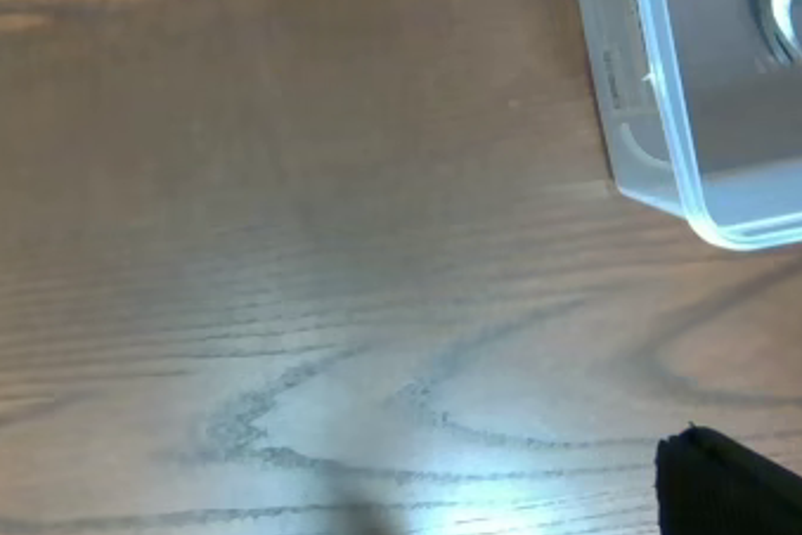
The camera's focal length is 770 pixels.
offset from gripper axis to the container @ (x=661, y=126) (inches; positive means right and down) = (5, 1)
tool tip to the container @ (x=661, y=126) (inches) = 10
